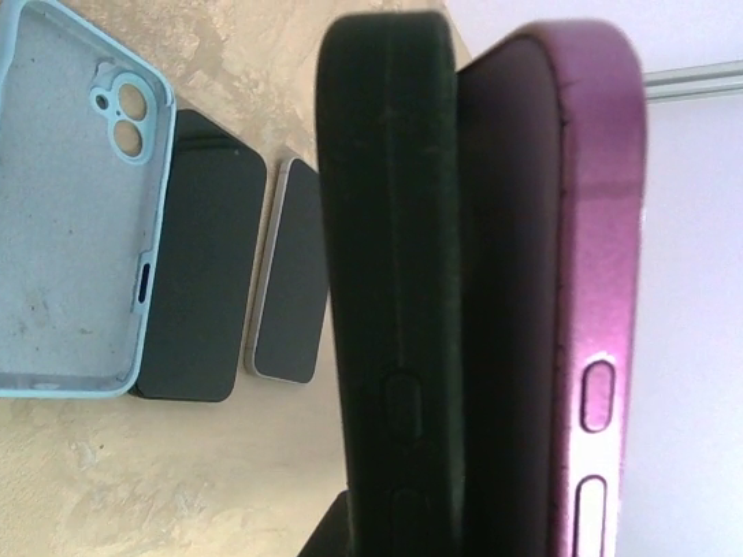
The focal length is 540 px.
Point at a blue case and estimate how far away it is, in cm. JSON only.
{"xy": [48, 294], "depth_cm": 21.3}
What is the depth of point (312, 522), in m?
0.411
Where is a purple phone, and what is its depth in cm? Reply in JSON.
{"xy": [553, 99], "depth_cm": 5.0}
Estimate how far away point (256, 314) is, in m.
0.330
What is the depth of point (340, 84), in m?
0.044
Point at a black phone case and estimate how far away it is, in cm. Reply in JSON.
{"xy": [218, 174], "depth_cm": 28.7}
